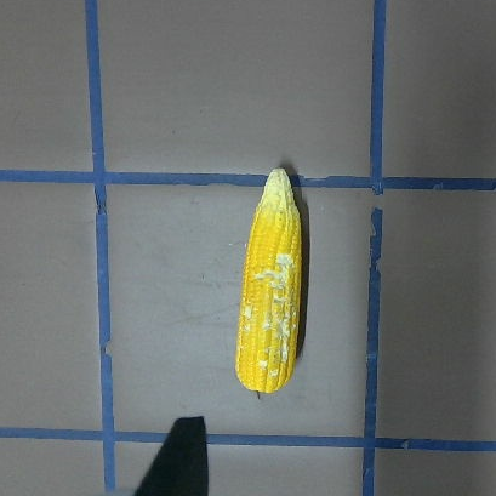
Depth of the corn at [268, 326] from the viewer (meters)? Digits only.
0.451
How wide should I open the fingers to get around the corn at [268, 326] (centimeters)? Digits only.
4.6
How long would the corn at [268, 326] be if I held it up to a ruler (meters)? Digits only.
0.183
